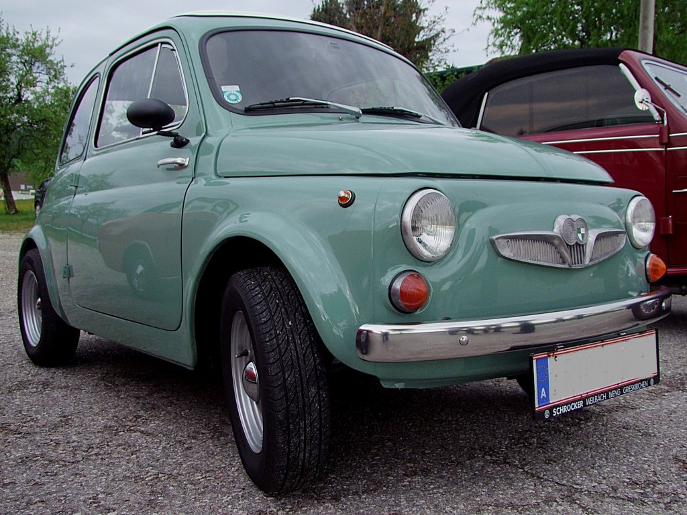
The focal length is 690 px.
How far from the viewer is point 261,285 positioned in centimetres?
223

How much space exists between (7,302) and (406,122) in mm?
5414

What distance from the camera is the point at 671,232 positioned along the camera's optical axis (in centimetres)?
456

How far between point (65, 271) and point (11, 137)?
1365 inches

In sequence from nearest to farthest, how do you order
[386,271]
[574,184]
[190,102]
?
1. [386,271]
2. [574,184]
3. [190,102]

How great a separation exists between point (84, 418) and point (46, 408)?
30 cm

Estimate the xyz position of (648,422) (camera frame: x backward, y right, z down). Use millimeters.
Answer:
(-2930, 1296, 700)

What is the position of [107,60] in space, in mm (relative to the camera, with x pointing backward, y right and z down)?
(-3834, -1316, -1099)

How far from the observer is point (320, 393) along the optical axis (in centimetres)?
213

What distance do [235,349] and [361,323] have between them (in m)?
0.66

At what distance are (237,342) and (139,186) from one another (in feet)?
3.29

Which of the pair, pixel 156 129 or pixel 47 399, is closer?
pixel 156 129

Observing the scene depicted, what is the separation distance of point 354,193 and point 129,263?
1.37 m

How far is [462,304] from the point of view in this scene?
203 centimetres

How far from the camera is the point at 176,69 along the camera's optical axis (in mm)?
3006

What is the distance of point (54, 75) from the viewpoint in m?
36.1

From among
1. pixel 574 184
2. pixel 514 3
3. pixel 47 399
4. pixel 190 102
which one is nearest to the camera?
pixel 574 184

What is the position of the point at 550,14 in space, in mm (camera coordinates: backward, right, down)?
(-17609, 5288, -6214)

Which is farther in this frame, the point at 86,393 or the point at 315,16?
the point at 315,16

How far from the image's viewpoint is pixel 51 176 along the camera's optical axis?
450 cm

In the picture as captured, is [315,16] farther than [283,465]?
Yes

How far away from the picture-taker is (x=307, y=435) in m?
2.12

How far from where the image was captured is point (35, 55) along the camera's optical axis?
34.8 metres
